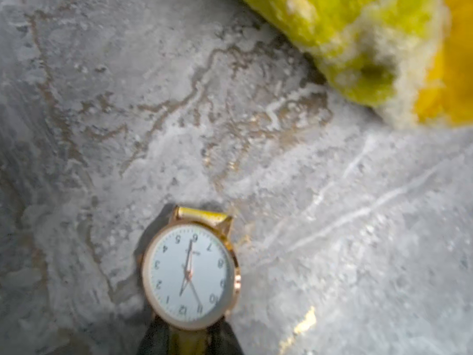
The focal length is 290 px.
Let's figure out how wide the watch located at (x=189, y=260) is.
Answer:
I'd say 2.9 centimeters.
How much distance separates the camera from the watch located at (x=189, y=260)?
Answer:
Approximately 8.8 centimeters.
